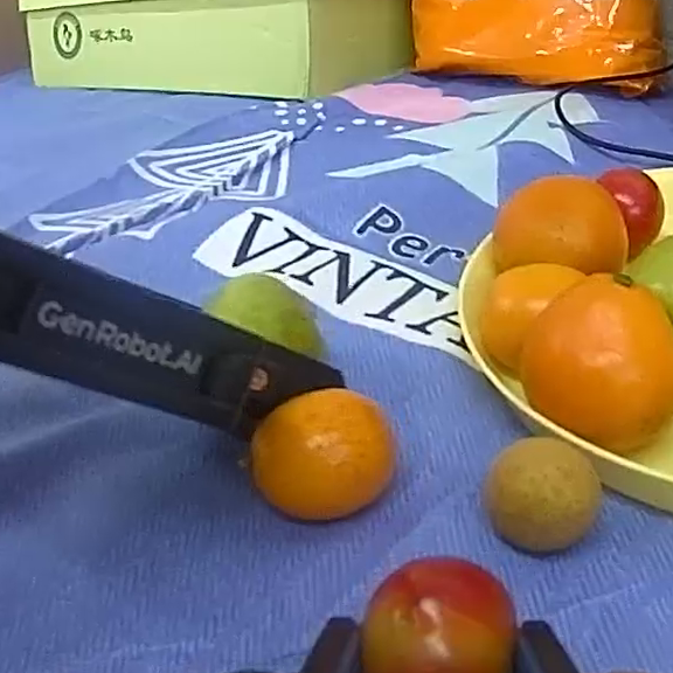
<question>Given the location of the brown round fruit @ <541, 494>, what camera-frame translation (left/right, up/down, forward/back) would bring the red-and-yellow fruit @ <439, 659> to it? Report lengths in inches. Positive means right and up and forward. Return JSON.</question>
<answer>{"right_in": 0.9, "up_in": 0.8, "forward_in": 2.3}</answer>
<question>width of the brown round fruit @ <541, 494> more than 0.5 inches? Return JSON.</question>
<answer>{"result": true}</answer>
